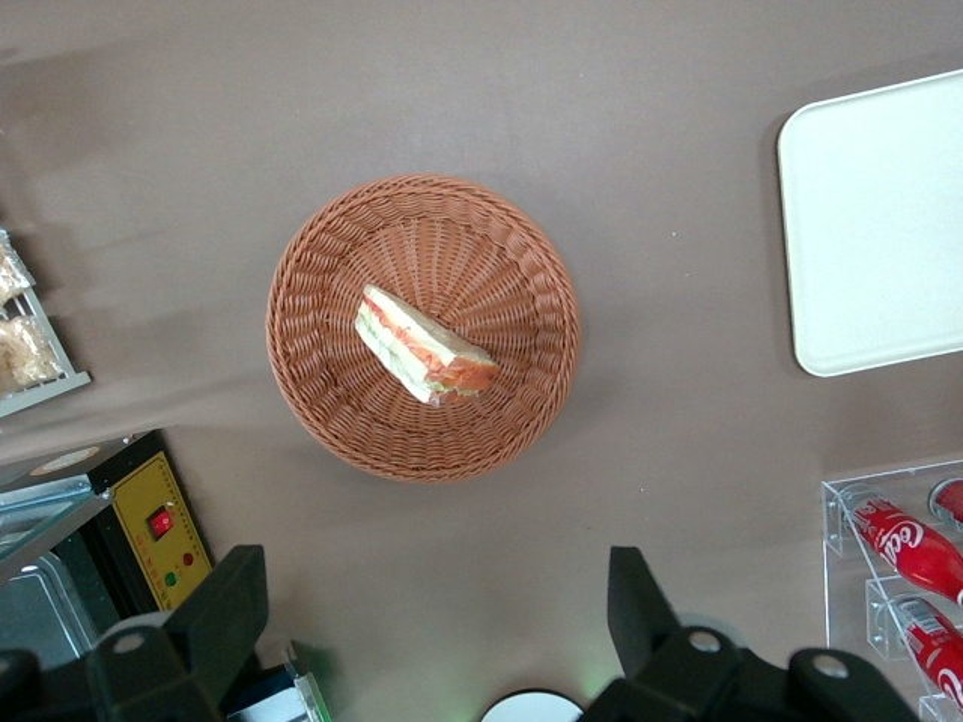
How far does the arm still need to advance before the fingertips are even with the sandwich at (423,346) in centimeters? roughly 33.8 centimeters
In the end effector's frame, what is the left/right and up/down move toward the sandwich at (423,346) in centimeters? 3.8 centimeters to the left / 1.6 centimeters up
